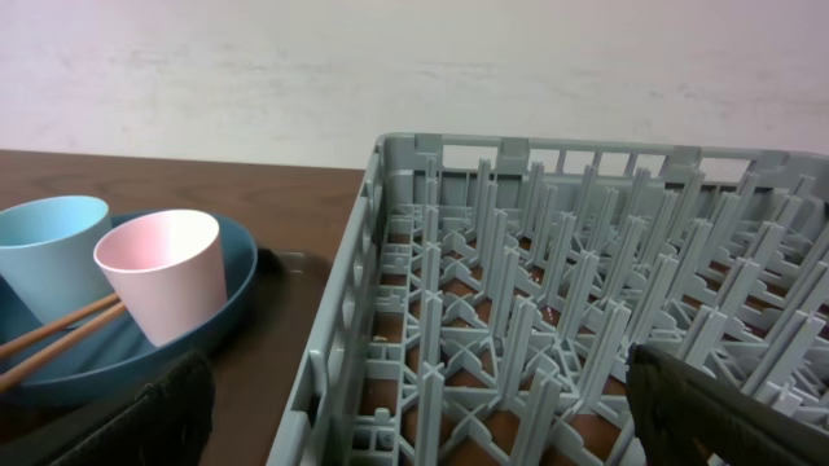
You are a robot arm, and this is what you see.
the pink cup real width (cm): 7
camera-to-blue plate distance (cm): 30
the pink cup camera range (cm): 31
